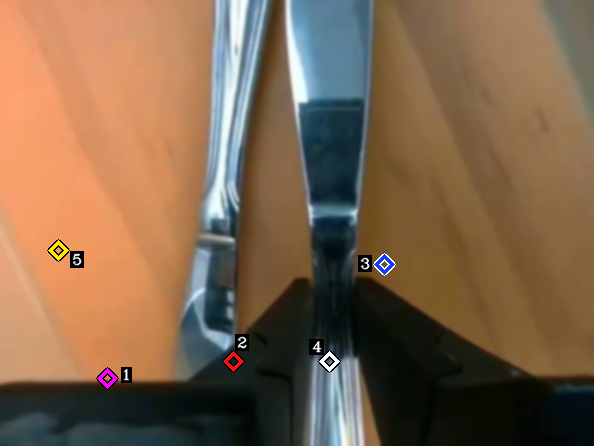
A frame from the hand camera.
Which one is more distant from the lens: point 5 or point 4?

Point 5.

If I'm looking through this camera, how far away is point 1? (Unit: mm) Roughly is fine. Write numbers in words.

One hundred twenty-nine millimetres.

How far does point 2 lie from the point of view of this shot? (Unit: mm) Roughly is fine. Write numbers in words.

Sixty-four millimetres.

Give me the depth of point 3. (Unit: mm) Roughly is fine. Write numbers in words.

One hundred seventeen millimetres.

